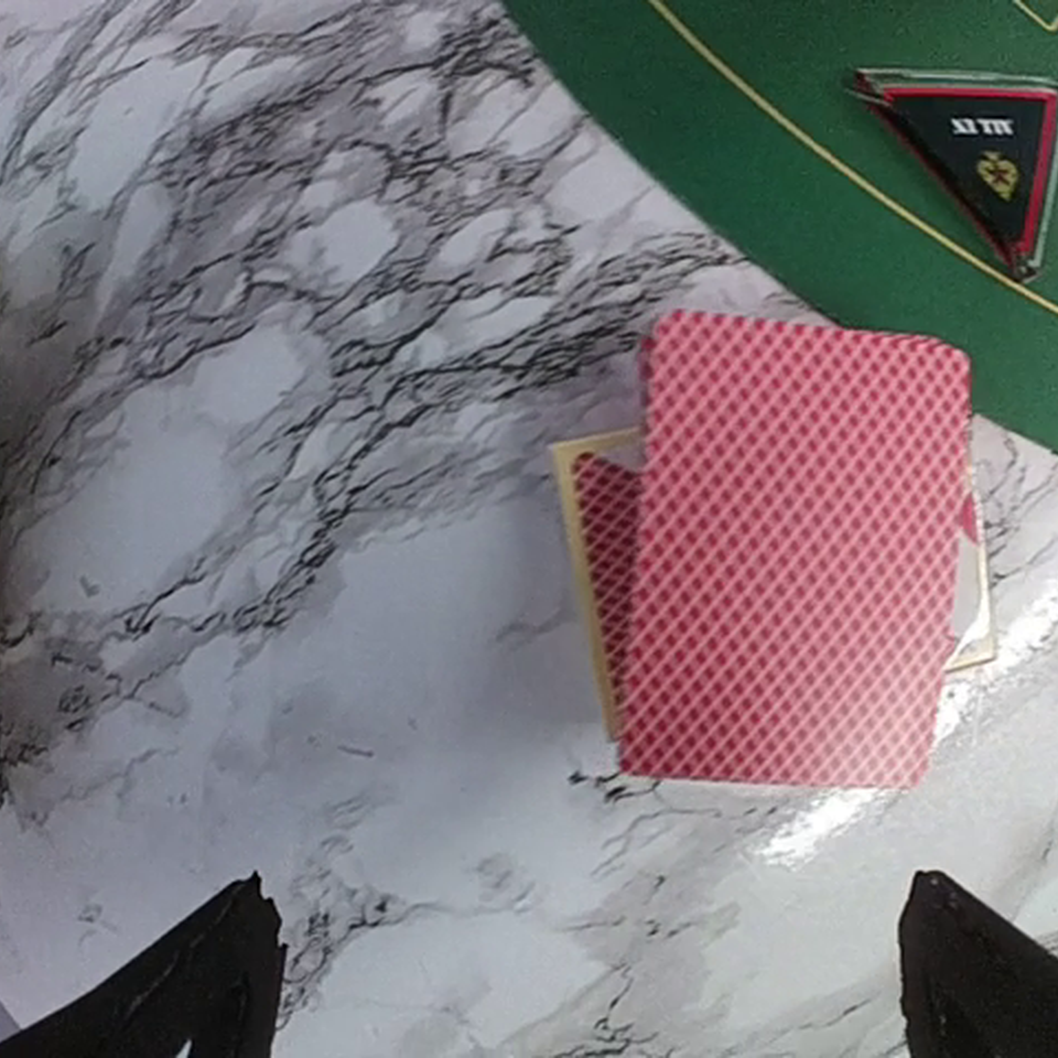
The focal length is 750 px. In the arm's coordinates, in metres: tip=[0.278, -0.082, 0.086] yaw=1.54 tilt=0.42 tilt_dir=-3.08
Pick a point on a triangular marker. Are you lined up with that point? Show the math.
Triangular marker: at (986, 131)
Where the gripper would land: (601, 761)
Gap right in the picture: about 0.107 m
Gap up in the picture: about 0.161 m
Picture right, in the arm's axes = (cos(yaw), sin(yaw)) = (cos(1.54), sin(1.54)) = (0.031, 1.000)
Picture up, in the arm's axes = (-sin(yaw), cos(yaw)) = (-1.000, 0.031)
Move = gap right * picture right + gap up * picture up = 0.107 * (0.031, 1.000) + 0.161 * (-1.000, 0.031) = (-0.158, 0.112) m
Target = tip + move = (0.278, -0.082) + (-0.158, 0.112) = (0.120, 0.030) m
Distance to move = sqrt((-0.158)^2 + 0.112^2) = 0.194 m
Lined up (within 0.02 m)? 0.194 >= 0.02, so no
